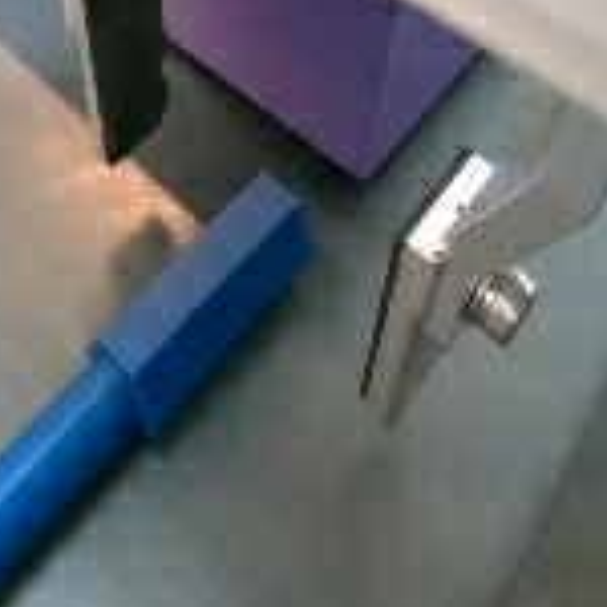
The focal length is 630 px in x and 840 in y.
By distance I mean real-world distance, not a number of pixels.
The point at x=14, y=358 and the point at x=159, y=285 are 1.7 inches apart.
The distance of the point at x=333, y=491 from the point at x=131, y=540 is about 1.8 inches.
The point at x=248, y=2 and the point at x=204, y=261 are 2.6 inches apart.
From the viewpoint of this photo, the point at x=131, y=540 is 5.1 inches away.
